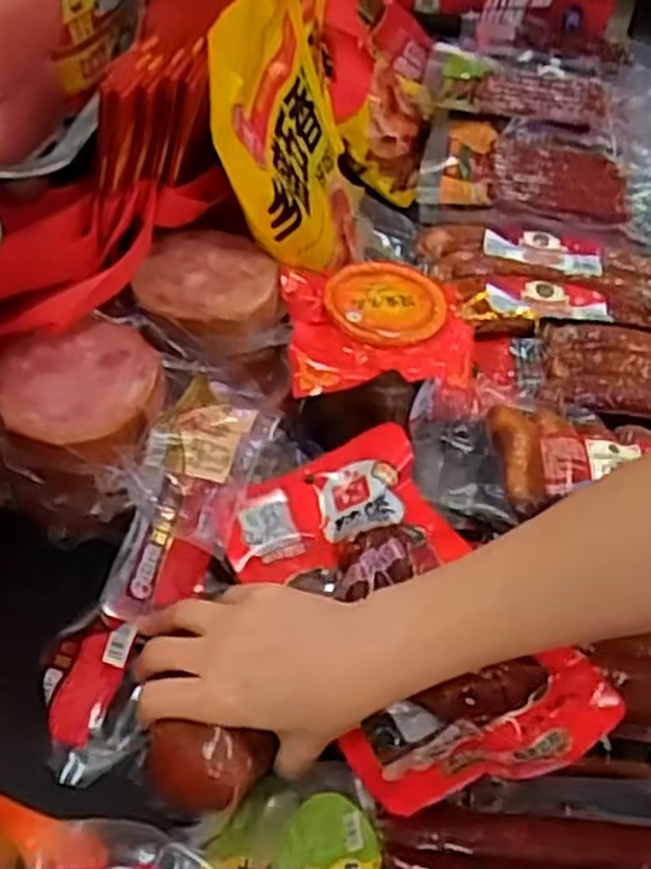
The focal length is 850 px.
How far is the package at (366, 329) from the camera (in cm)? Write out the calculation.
Opposite edges: (290, 329), (473, 329)
Real size ~ 12.2 cm
Size in pixels = 473 - 290 = 183 px
Distance = focal length * real size / size in pixels = 850 * 12.2 / 183 = 56.7 cm
